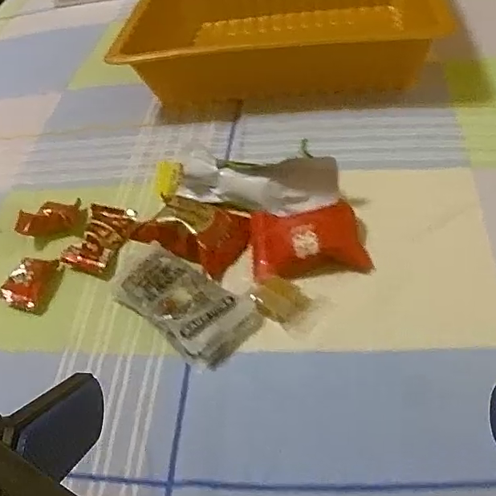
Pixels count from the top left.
Operator: If a waterline drawn on the image rose steadily from its bottom edge, which of the silver bar packet at pixel (184, 302) or the crumpled silver wrapper would it reach first?
[A] the silver bar packet [B] the crumpled silver wrapper
Robot: [A] the silver bar packet
Operator: Does nudging the silver bar packet at pixel (184, 302) on its left side, as the camera sees it, move it closer or farther, relative to the larger red packet at pixel (306, 241)?
[A] closer [B] farther
Robot: [A] closer
Operator: From the viewpoint of someone facing the lens, which side is the larger red packet at pixel (306, 241) on when compared to the silver bar packet at pixel (184, 302), right or left?
[A] left [B] right
Robot: [A] left
